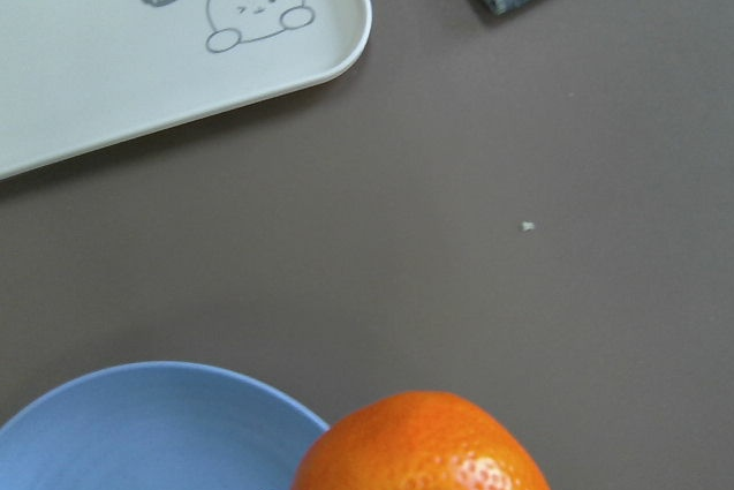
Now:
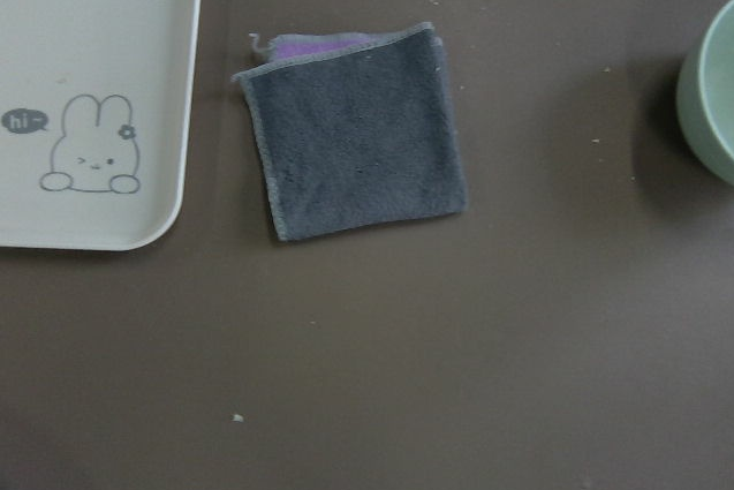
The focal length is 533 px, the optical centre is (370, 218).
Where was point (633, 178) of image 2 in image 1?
out of view
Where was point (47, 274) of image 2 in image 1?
[251, 143]
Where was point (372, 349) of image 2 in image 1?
[656, 100]
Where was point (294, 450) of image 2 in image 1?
[608, 242]
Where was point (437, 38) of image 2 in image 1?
out of view
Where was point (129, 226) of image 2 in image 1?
[321, 59]
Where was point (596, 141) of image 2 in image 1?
out of view
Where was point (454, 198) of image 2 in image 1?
out of view
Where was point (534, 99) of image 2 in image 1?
out of view
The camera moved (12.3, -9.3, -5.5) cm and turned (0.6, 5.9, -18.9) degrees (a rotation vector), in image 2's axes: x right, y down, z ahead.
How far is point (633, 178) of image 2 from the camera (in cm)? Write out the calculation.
In image 1: out of view, so can't triangulate
Estimated depth ≈ 35.7 cm
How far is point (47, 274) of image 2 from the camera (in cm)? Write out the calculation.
In image 1: (251, 143)
Lens distortion: small
Corrected for the turn = (251, 143) rotated by (-0.6, -5.9, 18.9) degrees = (224, 102)
Parallax in x = 224 − 47 = 177 px
Pixels from centre = 224 − 370 = -146 px
Depth = (focal length × move right − pixels from centre × move ahead) / parallax = (533 × 12.3 − (-146) × (-5.5)) / 177 = (6555.9 − 803) / 177 = 5752.9 / 177 = 32.5 cm
